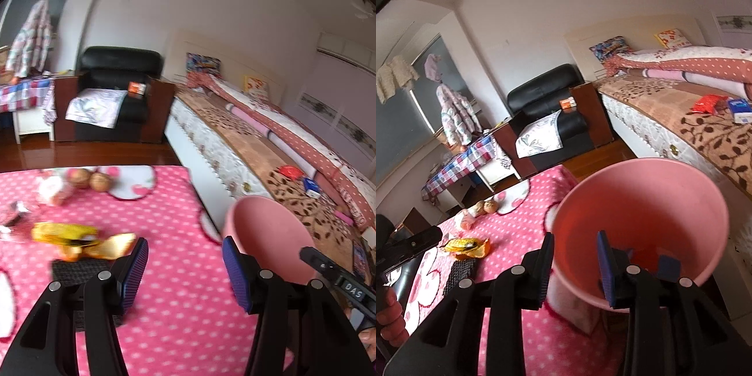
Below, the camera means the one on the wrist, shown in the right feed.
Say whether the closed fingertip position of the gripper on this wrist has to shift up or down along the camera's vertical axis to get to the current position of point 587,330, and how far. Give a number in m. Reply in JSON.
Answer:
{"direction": "down", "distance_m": 0.127}

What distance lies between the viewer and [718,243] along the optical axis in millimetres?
116

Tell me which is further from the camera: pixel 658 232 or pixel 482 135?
pixel 482 135

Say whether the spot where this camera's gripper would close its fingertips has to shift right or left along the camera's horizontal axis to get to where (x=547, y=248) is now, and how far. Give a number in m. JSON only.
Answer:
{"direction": "left", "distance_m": 0.019}

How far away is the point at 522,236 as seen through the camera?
0.996ft

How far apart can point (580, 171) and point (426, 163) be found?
6.774 feet

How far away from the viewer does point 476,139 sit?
1.667m

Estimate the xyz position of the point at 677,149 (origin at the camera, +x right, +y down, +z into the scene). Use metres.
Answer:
(0.324, -0.114, 0.430)

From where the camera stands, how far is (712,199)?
0.159 m

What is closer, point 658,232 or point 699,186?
point 699,186

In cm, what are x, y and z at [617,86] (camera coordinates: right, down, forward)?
(31.5, -62.3, 92.9)

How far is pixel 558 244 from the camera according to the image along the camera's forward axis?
222 mm

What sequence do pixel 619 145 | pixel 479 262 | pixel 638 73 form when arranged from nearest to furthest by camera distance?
1. pixel 479 262
2. pixel 638 73
3. pixel 619 145

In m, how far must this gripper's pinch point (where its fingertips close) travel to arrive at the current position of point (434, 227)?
0.154

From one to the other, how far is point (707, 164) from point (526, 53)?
2.064m

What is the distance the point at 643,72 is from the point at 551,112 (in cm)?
103.3

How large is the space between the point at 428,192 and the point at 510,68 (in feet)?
5.739

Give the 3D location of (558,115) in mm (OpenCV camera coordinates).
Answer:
(-49, -621, 1438)

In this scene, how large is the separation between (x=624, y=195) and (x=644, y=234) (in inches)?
4.19

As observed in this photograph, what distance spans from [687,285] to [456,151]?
7.211 feet

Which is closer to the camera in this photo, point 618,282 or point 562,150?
point 618,282

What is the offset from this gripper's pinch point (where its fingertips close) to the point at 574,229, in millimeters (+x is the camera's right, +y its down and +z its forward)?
(6, 24, 135)

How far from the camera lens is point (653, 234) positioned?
1.031 ft

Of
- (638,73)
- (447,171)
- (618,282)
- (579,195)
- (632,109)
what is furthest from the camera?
(447,171)

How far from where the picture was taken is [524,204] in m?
0.380

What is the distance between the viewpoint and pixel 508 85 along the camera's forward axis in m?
1.767

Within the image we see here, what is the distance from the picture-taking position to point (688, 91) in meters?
0.420
